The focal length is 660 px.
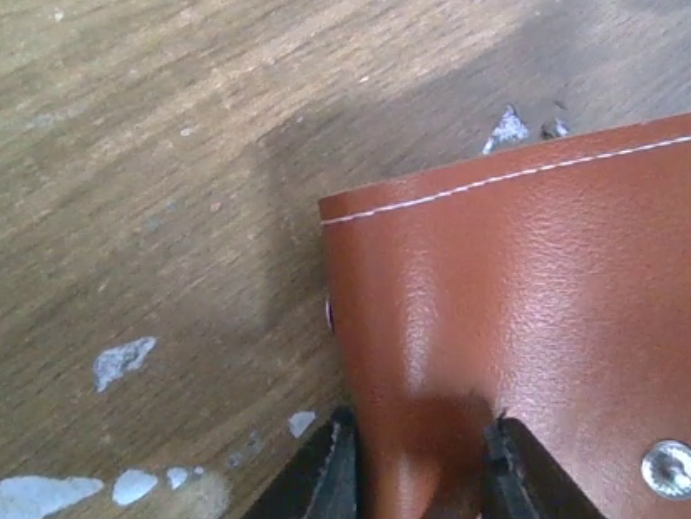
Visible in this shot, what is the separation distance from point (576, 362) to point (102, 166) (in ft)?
0.23

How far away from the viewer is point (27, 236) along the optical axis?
8.2 cm

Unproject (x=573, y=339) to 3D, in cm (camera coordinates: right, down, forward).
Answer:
(3.3, 1.2, 9.3)

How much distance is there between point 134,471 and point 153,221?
0.105 feet

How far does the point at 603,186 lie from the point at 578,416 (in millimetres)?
34

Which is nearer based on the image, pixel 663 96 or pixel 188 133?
pixel 188 133

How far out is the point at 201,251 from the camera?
91 millimetres

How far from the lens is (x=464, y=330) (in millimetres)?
91

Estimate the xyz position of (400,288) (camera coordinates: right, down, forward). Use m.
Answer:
(0.008, 0.004, 0.090)

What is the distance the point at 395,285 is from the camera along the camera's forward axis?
0.09m

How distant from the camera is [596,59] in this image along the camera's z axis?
0.13 metres

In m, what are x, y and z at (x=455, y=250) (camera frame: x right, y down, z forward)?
(0.016, -0.001, 0.091)

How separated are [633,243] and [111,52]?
0.250 ft

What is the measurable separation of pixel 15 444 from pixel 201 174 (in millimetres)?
39

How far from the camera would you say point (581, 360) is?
9.3 cm

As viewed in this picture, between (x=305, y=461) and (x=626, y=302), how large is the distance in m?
0.05

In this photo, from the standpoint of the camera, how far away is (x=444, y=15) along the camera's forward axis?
110 millimetres

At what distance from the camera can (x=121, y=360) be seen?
8.7 cm

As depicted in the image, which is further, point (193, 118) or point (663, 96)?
point (663, 96)

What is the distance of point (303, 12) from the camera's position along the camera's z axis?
0.10 metres
